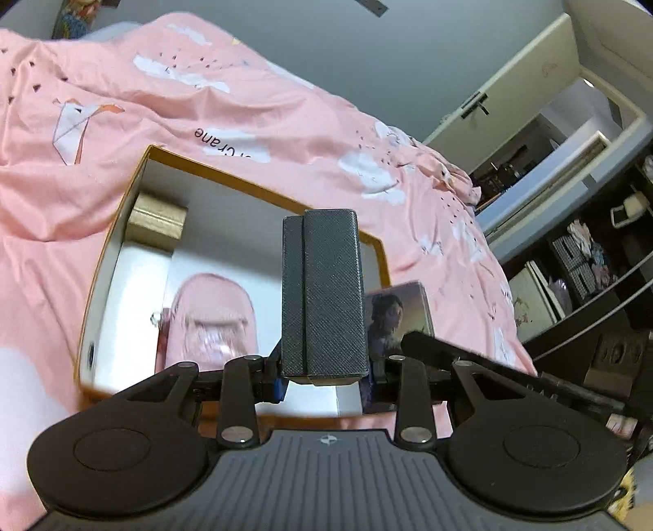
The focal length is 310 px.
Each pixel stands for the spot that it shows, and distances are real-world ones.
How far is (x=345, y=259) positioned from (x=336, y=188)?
1.600 ft

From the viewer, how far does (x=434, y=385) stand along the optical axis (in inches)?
3.67

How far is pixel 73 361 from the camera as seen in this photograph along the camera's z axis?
175 millimetres

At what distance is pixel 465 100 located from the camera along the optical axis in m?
1.712

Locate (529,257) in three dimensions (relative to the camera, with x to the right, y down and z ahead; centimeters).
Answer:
(155.7, -11.7, 198.2)

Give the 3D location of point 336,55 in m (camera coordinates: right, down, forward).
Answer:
(0.054, -1.346, 1.538)

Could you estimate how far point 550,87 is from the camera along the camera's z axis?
1.603m

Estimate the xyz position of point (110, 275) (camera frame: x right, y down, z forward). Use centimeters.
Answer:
(-19.7, 0.2, 22.4)

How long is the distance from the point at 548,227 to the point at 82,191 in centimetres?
245.1

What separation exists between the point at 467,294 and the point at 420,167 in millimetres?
631

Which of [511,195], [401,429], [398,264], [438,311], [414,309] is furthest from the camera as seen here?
[511,195]

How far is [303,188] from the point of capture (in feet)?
1.641

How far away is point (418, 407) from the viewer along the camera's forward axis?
7.1cm

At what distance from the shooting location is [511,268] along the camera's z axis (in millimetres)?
2105

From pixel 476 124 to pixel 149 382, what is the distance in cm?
238.7

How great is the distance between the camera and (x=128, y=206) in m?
0.227

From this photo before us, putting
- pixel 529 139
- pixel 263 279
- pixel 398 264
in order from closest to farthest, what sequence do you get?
pixel 263 279 → pixel 398 264 → pixel 529 139

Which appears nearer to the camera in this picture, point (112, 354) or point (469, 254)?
point (112, 354)

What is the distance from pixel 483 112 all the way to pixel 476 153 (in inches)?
17.89

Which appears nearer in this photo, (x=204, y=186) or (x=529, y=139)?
(x=204, y=186)

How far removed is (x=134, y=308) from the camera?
0.241 m

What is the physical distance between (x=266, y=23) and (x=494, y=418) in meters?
1.973

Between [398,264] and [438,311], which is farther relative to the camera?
[398,264]
